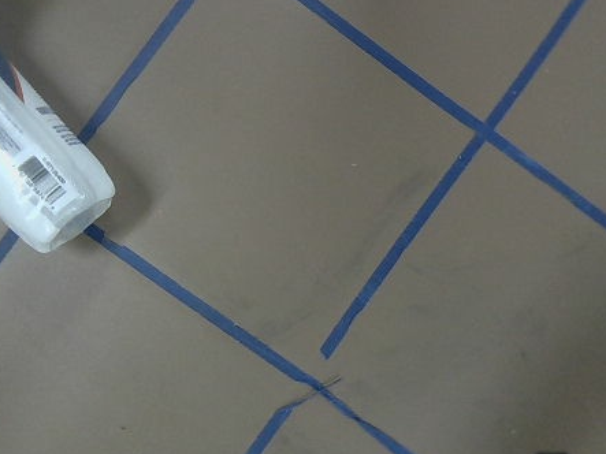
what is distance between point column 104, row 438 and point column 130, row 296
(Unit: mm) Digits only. 113
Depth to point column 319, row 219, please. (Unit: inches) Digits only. 19.3
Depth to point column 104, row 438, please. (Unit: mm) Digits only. 485
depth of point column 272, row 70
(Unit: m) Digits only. 0.486
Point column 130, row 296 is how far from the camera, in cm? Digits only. 48.4
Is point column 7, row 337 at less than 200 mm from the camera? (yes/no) No
